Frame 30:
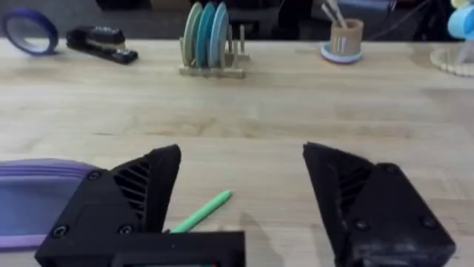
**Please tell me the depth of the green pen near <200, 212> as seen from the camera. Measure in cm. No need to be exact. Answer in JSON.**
{"value_cm": 31}

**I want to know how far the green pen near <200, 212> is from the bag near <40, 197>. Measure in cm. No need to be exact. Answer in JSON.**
{"value_cm": 15}

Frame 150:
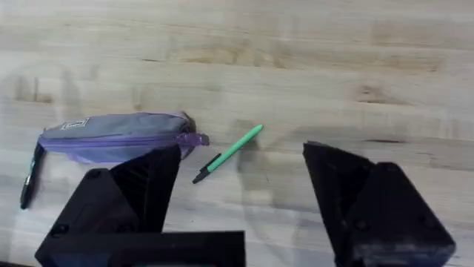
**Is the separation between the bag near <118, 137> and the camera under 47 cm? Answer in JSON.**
{"value": true}

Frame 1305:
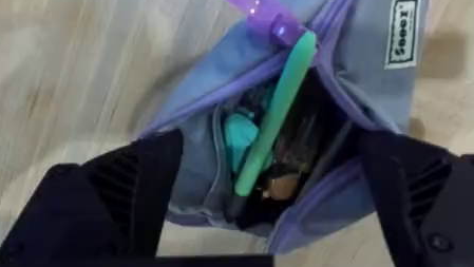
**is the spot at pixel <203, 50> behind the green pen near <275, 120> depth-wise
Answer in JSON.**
{"value": true}

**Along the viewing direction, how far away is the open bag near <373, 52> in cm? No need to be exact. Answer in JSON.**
{"value_cm": 19}

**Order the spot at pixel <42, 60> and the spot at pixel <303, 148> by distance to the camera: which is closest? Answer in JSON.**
{"value": "spot at pixel <303, 148>"}

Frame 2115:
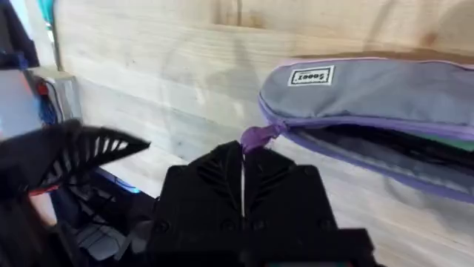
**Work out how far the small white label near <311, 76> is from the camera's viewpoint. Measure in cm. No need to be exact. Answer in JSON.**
{"value_cm": 24}

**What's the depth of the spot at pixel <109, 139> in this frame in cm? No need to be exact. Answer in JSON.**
{"value_cm": 21}

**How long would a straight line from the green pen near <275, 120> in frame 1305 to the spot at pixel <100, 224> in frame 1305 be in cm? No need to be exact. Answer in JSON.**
{"value_cm": 9}

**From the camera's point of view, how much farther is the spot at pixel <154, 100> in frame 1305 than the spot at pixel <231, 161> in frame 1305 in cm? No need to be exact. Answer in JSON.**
{"value_cm": 8}

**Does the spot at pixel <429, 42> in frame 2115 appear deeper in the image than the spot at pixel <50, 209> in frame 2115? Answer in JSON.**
{"value": false}

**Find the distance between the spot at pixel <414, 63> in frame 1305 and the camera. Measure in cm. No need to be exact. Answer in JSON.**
{"value_cm": 21}

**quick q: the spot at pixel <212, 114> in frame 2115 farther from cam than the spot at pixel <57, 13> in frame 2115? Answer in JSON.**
{"value": false}

